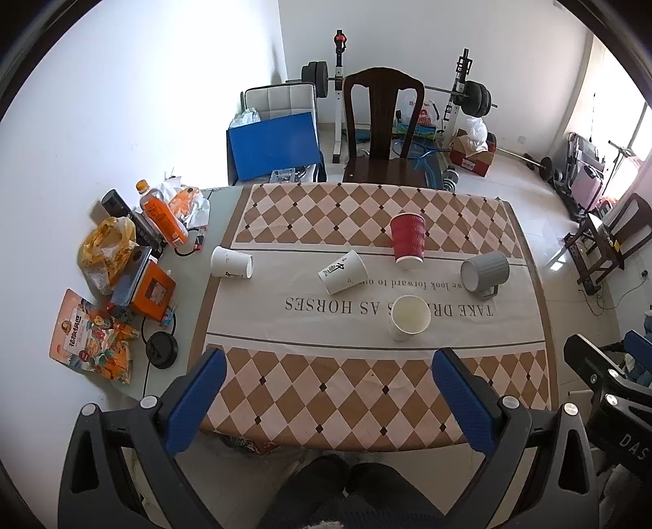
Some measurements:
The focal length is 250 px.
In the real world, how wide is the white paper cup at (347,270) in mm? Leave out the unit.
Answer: 59
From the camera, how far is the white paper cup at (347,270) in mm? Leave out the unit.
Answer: 507
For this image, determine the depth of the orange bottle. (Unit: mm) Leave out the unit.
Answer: 483
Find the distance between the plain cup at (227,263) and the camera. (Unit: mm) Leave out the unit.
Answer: 531
